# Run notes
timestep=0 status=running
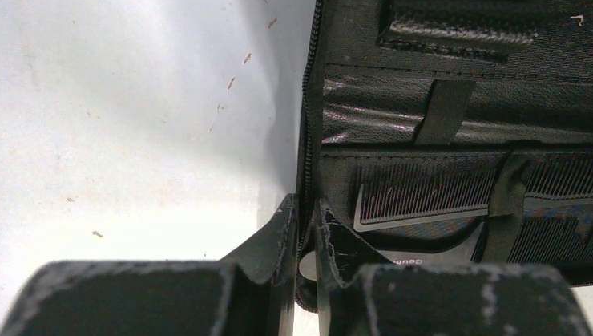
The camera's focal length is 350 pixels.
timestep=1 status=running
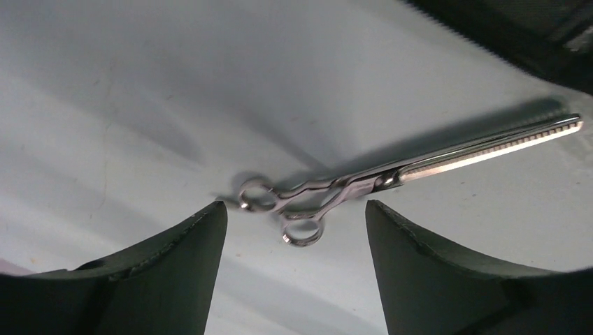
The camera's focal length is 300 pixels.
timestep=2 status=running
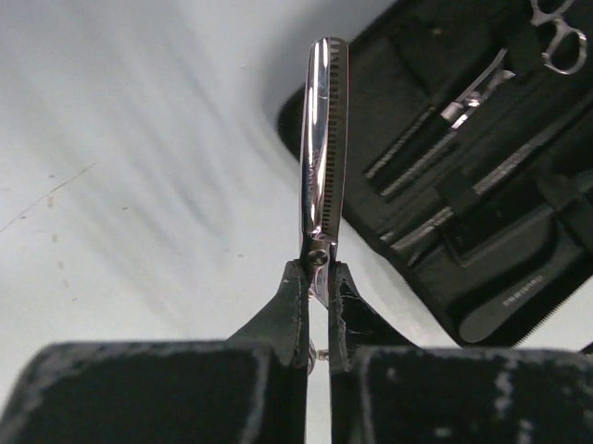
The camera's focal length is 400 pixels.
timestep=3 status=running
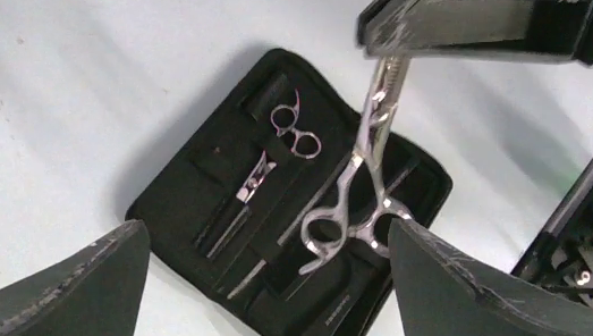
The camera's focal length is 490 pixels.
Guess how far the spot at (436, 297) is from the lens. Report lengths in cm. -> 10.6 centimeters
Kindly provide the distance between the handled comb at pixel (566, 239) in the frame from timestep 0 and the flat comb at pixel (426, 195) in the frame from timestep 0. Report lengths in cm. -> 9.8 centimeters
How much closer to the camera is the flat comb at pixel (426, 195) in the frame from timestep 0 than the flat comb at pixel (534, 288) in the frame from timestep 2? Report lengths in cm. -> 8.7 centimeters
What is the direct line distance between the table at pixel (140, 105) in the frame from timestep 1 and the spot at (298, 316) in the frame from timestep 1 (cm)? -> 24.4 centimeters
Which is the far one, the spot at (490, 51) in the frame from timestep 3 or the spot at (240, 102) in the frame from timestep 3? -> the spot at (240, 102) in the frame from timestep 3
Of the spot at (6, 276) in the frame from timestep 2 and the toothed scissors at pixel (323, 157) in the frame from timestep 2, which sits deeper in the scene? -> the spot at (6, 276) in the frame from timestep 2
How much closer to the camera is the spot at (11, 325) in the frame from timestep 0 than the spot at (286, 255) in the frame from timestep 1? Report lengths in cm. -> 18.1 centimeters
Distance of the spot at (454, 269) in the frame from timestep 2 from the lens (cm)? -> 24.3 centimeters
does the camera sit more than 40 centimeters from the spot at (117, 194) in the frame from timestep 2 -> no
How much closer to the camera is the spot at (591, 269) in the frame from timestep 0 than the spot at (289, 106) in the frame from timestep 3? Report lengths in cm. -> 24.7 centimeters
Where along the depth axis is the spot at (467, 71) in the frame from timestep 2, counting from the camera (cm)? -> 20.8 centimeters
